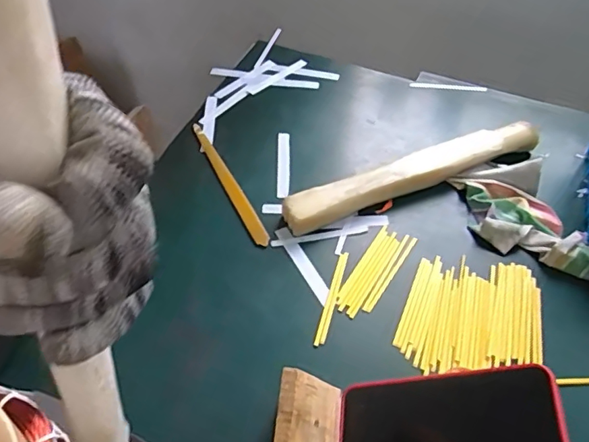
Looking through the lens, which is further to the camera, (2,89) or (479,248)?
(479,248)

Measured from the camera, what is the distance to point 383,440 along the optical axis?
1.370 ft

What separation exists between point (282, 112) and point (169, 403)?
0.401 meters

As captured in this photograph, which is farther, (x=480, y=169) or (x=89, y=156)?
(x=480, y=169)

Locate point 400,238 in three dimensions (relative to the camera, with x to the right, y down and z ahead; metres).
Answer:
(0.118, 0.020, 0.575)

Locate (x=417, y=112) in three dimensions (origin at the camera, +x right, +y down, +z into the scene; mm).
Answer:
(172, -153, 725)

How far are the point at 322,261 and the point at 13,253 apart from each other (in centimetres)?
45.0

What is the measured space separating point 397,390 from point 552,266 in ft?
0.838

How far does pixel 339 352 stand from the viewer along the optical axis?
0.489m

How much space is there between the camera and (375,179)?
59.2cm

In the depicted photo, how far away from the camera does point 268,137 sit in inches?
26.62

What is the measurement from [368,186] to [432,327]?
0.566ft

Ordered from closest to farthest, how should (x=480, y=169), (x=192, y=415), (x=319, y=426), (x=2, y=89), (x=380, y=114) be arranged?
(x=2, y=89) → (x=319, y=426) → (x=192, y=415) → (x=480, y=169) → (x=380, y=114)

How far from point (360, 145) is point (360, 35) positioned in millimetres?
911

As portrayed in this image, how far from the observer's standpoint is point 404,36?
1455mm

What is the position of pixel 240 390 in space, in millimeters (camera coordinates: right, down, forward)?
(-50, 155, 473)

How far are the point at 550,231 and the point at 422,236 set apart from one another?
0.145m

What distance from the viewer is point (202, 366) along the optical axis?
488 mm

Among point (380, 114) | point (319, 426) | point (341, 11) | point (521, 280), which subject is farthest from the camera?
point (341, 11)

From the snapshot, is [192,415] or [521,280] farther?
[521,280]

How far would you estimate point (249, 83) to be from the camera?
73.4 centimetres

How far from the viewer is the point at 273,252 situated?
561 mm

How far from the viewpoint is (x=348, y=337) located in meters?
0.499
